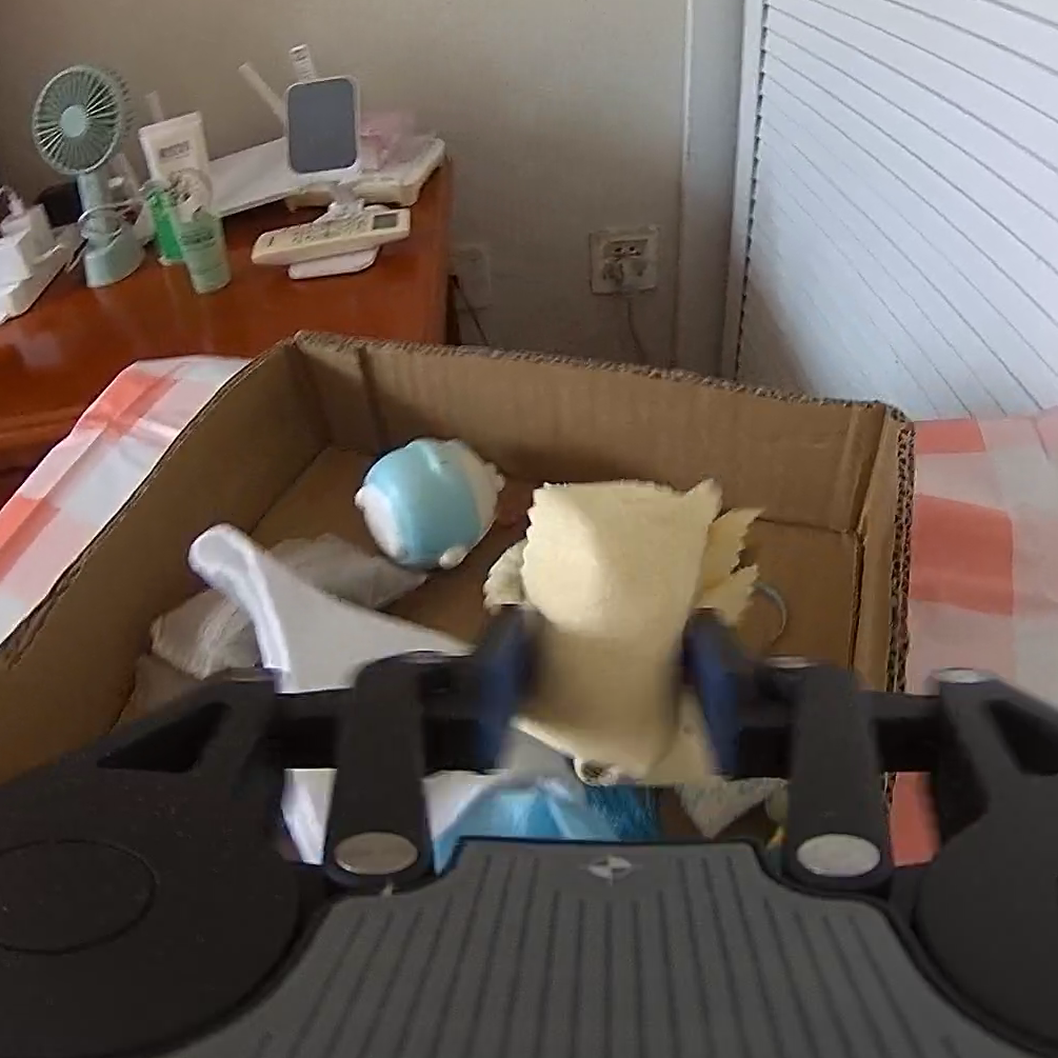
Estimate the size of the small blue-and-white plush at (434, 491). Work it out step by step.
Actual span: about 4.8 cm
Edge pixels: (386, 556), (468, 446)
Span in the image = sqrt((468 - 386)^2 + (556 - 446)^2) = 137 px
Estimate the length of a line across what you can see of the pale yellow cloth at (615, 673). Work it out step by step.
Actual span: about 5.7 cm
Edge pixels: (608, 781), (628, 481)
Span in the image = sqrt((628 - 608)^2 + (781 - 481)^2) = 301 px
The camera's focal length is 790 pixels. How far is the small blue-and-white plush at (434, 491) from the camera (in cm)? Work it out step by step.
Depth = focal length * actual span / span in the image = 790 * 4.8 / 137 = 27.7 cm
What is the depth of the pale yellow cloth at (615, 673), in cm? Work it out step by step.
Depth = focal length * actual span / span in the image = 790 * 5.7 / 301 = 15.0 cm
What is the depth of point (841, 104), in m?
0.582
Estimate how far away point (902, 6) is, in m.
0.457
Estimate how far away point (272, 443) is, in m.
0.308
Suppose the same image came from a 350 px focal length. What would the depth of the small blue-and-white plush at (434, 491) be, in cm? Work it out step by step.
Depth = focal length * actual span / span in the image = 350 * 4.8 / 137 = 12.3 cm
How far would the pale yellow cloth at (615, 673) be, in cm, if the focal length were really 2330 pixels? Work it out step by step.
Depth = focal length * actual span / span in the image = 2330 * 5.7 / 301 = 44.1 cm
